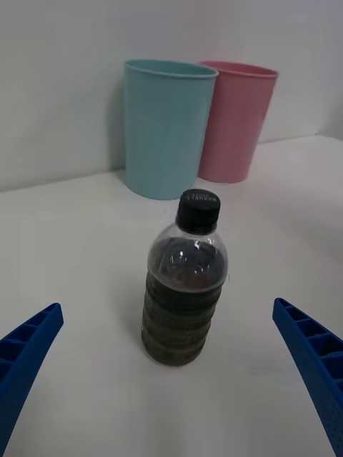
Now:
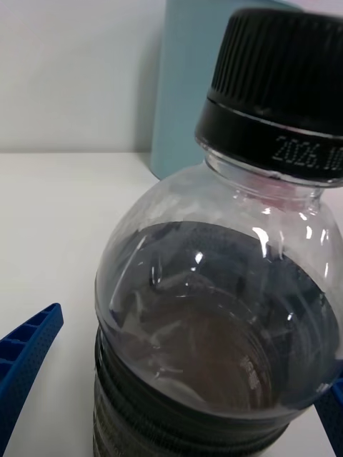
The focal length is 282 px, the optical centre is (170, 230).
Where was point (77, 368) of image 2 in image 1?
[122, 315]
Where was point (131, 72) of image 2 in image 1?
[100, 114]
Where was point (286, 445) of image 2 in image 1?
[229, 327]
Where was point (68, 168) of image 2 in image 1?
[66, 194]
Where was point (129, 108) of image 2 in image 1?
[102, 140]
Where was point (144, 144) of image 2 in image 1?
[116, 163]
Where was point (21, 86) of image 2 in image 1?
[20, 139]
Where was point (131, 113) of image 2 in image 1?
[104, 143]
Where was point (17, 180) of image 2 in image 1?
[33, 210]
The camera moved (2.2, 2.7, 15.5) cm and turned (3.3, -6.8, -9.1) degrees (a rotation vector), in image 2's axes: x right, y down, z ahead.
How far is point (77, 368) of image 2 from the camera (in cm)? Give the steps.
Same point in image 1: (122, 315)
Lens distortion: small
Corrected for the turn = (122, 315) rotated by (-3.3, 6.8, 9.1) degrees = (141, 325)
Parallax in x = 141 − 77 = 64 px
Pixels from centre = 141 − 170 = -29 px
Depth = (focal length × move right − pixels from centre × move ahead) ÷ parallax = (282 × 2.2 − (-29) × 15.5) ÷ 64 = (620.4 − (-449.5)) ÷ 64 = 1069.9 ÷ 64 = 16.7 cm
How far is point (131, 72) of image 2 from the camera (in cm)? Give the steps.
Same point in image 1: (100, 114)
Lens distortion: small
Corrected for the turn = (100, 114) rotated by (-3.3, 6.8, 9.1) degrees = (153, 128)
Parallax in y = 128 − 72 = 56 px
Pixels from centre = 128 − 230 = -102 px
Depth = (focal length × move down − pixels from centre × move ahead) ÷ parallax = (282 × 2.7 − (-102) × 15.5) ÷ 56 = (761.4 − (-1581)) ÷ 56 = 2342.4 ÷ 56 = 41.8 cm
